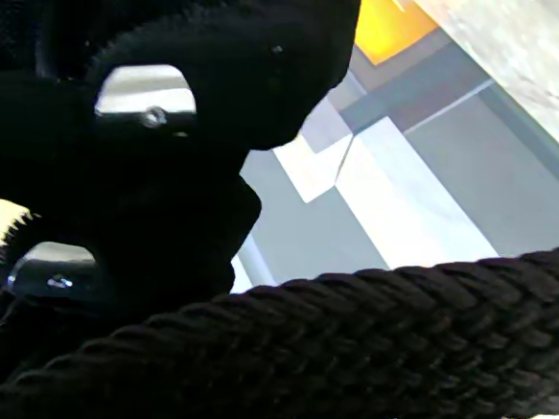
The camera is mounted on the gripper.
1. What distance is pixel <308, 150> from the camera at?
About 0.482 m.
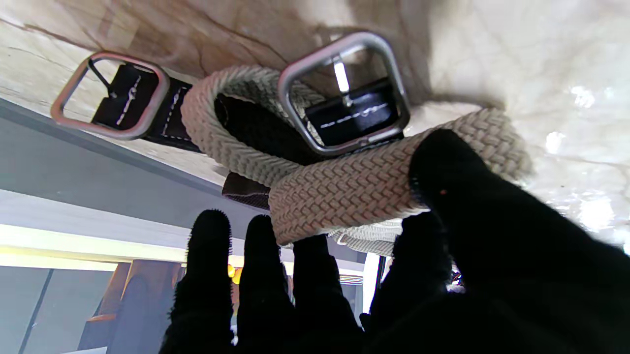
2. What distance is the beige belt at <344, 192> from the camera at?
About 0.107 m.
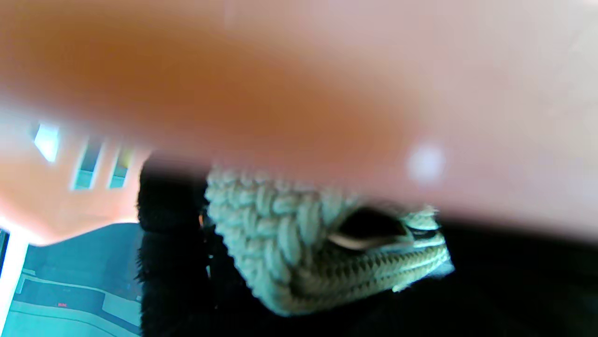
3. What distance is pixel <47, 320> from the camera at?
About 0.473 m.
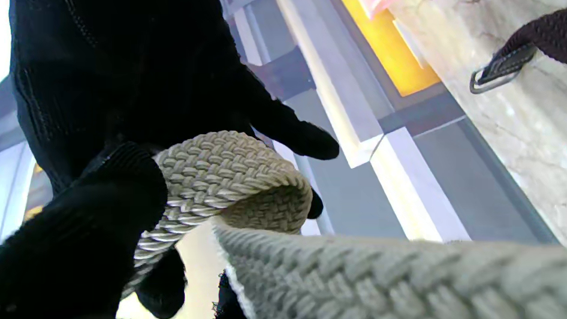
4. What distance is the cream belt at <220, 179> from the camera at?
About 0.107 m.
